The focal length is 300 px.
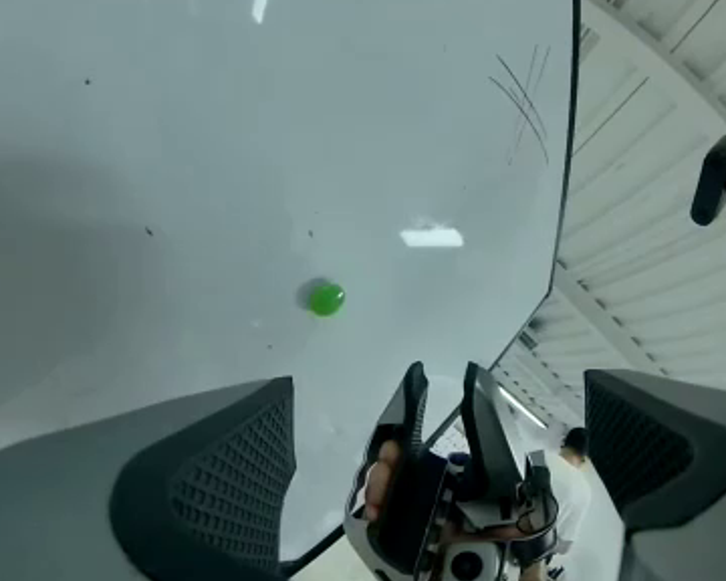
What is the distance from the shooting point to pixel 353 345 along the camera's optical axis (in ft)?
1.056

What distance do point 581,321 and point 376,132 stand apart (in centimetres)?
298.1

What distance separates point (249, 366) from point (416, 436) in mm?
144

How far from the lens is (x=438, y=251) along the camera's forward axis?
32.6cm

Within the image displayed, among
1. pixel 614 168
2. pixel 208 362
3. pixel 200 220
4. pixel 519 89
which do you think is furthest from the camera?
pixel 614 168

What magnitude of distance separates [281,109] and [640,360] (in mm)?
3193

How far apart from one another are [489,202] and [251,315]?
0.289m

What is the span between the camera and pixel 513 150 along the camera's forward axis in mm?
316

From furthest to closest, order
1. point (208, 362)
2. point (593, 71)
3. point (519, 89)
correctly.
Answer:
point (593, 71)
point (519, 89)
point (208, 362)

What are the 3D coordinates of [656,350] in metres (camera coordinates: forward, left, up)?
(1.888, -2.456, -0.667)

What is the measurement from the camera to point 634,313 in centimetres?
187.0

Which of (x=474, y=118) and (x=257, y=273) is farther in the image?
(x=474, y=118)

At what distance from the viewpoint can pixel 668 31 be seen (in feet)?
1.842

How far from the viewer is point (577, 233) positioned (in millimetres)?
1857

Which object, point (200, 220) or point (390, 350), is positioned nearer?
point (200, 220)

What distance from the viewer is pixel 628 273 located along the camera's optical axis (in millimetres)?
1682

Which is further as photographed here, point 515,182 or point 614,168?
point 614,168

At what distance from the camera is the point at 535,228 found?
0.474 m

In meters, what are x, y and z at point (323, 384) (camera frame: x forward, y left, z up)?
(0.324, 0.042, -0.096)

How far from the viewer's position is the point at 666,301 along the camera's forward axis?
1.524 meters

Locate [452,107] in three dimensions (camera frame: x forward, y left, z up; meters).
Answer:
(0.230, -0.073, 0.162)

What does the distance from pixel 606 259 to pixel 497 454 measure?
237.4 centimetres

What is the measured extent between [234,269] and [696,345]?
2.935m
